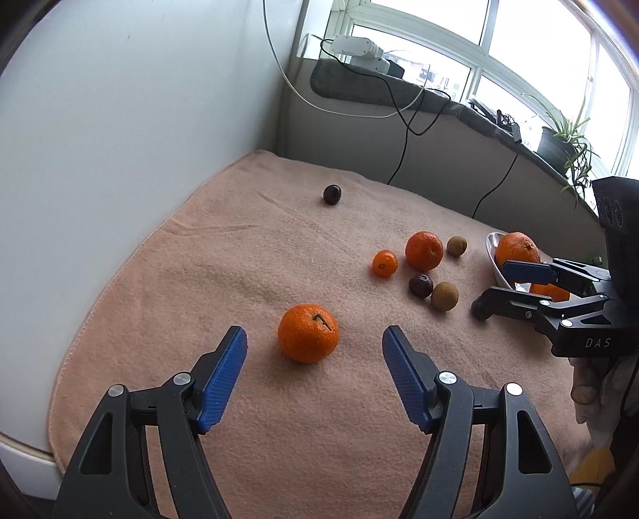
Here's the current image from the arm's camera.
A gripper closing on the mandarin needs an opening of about 4 cm.
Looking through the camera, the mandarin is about 13 cm away.
